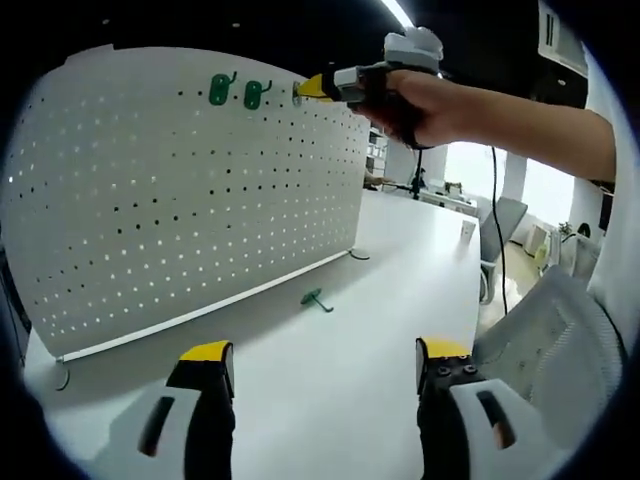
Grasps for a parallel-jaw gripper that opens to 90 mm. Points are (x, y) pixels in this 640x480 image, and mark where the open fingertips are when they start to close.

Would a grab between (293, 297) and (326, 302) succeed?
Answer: Yes

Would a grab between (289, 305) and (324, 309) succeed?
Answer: No

